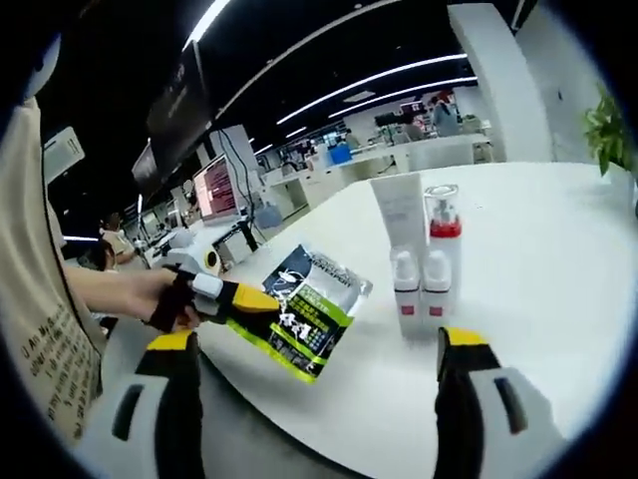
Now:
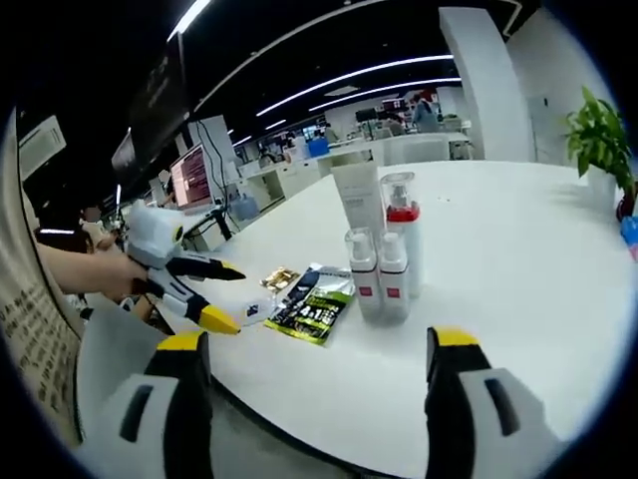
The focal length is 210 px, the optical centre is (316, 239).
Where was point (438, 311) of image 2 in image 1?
[476, 327]
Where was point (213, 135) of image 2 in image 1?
[236, 144]
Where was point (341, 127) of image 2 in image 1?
[361, 132]
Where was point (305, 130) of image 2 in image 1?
[326, 137]
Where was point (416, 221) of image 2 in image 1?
[459, 236]
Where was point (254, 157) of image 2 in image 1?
[276, 165]
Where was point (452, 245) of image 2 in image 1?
[486, 256]
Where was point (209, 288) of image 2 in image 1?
hidden
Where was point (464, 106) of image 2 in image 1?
[481, 105]
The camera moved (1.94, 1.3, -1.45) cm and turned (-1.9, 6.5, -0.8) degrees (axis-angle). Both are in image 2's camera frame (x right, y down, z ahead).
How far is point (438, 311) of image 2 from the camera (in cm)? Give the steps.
Match in image 1: (476, 327)
Lens distortion: too large to triangulate
Estimated depth ~ 22.9 cm
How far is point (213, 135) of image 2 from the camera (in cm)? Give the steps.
Match in image 1: (236, 144)
Lens distortion: too large to triangulate
Estimated depth ~ 403.2 cm
